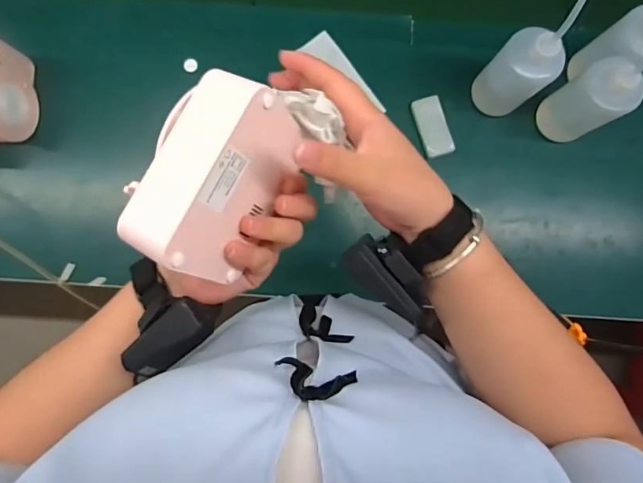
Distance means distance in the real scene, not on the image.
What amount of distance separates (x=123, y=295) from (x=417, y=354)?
0.820 ft

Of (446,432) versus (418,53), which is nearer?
(446,432)

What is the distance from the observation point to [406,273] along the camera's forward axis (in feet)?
1.119

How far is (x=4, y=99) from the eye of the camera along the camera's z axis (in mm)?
614

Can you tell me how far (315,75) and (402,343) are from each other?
0.774 feet

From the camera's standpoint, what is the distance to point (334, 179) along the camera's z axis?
29.4 cm

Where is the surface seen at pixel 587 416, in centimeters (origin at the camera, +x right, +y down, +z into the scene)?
(19.0, 12.3, 33.2)

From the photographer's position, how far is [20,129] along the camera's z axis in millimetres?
648

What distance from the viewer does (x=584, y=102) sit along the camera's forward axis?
0.570 meters

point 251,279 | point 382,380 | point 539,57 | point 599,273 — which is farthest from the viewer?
point 599,273

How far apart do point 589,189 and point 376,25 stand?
0.407m

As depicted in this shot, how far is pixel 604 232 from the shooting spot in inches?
26.77

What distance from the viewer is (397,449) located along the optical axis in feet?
0.845

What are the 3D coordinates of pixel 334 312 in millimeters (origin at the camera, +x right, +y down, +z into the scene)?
(12, 62, 415)

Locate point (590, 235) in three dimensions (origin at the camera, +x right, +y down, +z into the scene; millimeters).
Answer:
(399, -10, 673)

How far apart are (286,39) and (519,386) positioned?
1.874ft

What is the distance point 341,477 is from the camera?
0.239 m

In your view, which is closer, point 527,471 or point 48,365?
point 527,471

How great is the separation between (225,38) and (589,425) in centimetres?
65.7

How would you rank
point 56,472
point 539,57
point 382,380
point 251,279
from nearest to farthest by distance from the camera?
point 56,472 → point 382,380 → point 251,279 → point 539,57

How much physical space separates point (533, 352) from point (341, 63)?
516 millimetres

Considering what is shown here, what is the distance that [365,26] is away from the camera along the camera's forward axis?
68.9 centimetres

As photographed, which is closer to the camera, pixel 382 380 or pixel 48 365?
pixel 382 380
